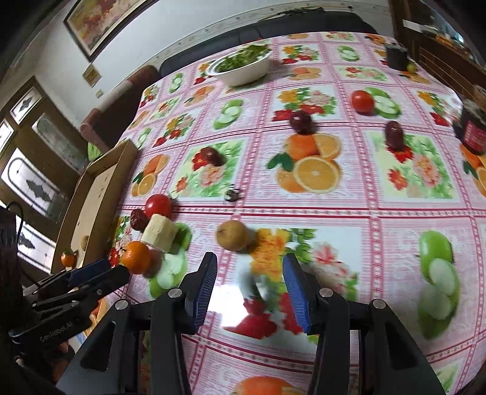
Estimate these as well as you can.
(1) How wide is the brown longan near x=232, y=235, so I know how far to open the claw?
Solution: approximately 26 millimeters
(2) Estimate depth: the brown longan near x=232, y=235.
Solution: approximately 140 millimeters
